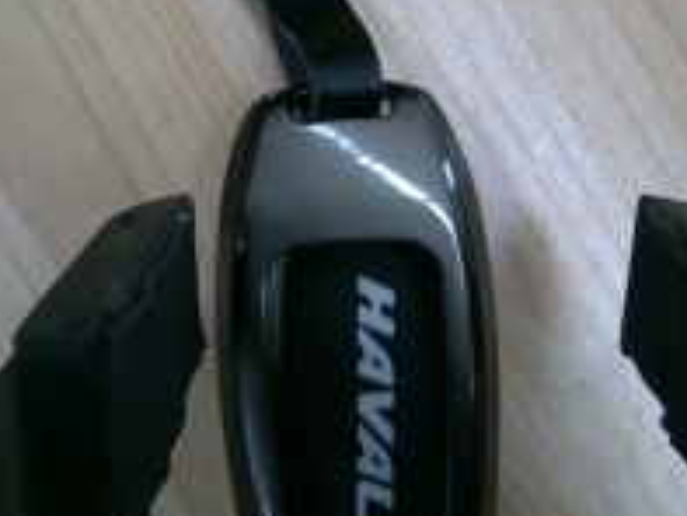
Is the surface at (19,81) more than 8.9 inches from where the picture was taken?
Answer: Nope
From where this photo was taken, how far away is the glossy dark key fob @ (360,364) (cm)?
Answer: Looks like 11.3 centimeters.
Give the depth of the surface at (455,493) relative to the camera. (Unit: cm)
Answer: Around 11.3 centimeters.
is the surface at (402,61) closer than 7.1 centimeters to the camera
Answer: Nope
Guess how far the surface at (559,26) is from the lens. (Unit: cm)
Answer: The depth is 12.7 centimeters.
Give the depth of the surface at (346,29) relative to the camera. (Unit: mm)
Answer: Close to 111 millimeters.
